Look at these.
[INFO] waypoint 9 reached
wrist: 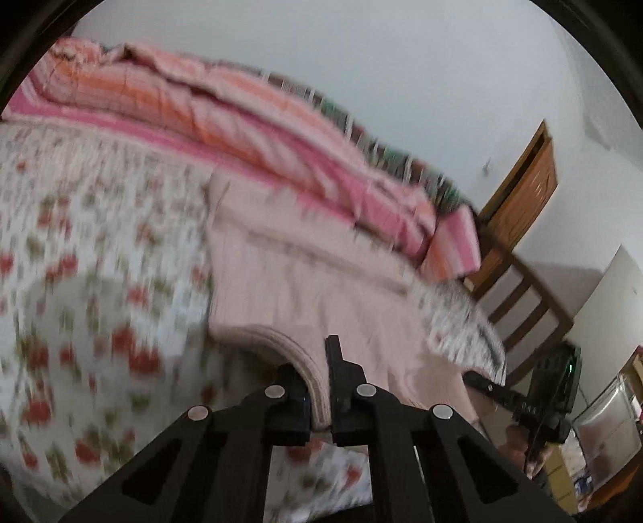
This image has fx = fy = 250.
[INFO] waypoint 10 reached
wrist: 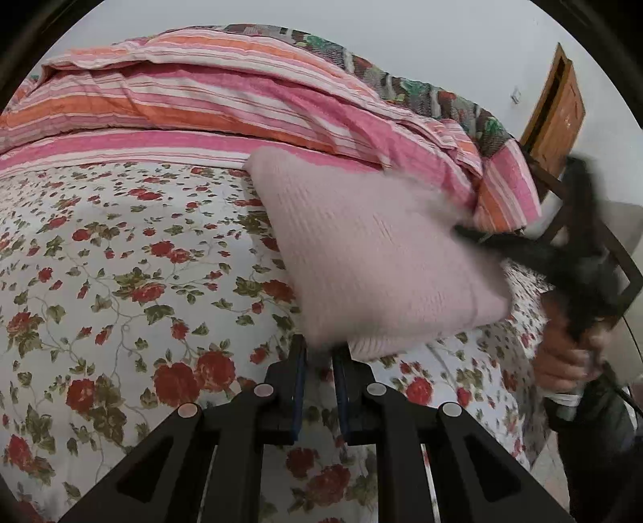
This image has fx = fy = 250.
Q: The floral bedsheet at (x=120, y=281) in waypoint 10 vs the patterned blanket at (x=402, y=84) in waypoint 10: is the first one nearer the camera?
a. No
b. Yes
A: b. Yes
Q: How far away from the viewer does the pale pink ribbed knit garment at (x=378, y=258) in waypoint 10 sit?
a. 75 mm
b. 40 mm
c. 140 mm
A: c. 140 mm
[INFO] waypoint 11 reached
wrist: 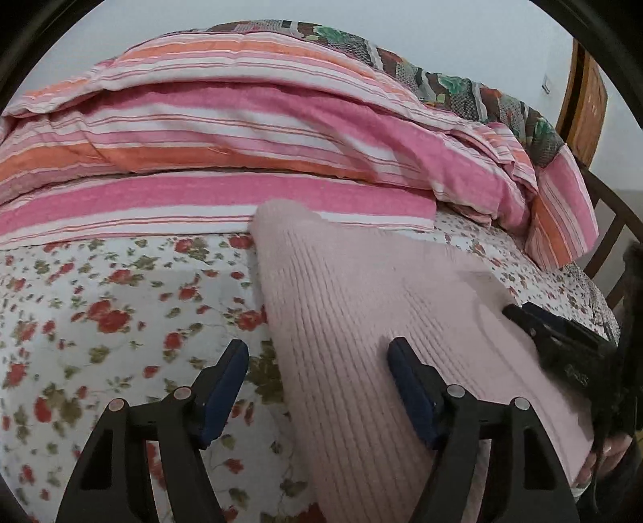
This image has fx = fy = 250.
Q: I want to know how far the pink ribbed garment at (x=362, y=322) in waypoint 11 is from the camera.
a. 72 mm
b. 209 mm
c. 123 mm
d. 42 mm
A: c. 123 mm
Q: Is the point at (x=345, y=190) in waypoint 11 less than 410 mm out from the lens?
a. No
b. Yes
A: b. Yes
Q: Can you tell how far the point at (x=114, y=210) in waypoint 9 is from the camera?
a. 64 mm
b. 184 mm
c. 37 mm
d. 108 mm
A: b. 184 mm
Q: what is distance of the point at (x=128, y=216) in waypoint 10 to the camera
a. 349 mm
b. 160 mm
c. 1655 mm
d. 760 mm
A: b. 160 mm
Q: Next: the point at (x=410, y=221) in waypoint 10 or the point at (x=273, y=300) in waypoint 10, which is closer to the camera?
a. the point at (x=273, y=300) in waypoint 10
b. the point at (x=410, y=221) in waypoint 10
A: a. the point at (x=273, y=300) in waypoint 10
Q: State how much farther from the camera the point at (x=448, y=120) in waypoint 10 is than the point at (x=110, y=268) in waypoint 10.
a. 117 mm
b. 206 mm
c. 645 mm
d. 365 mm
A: d. 365 mm
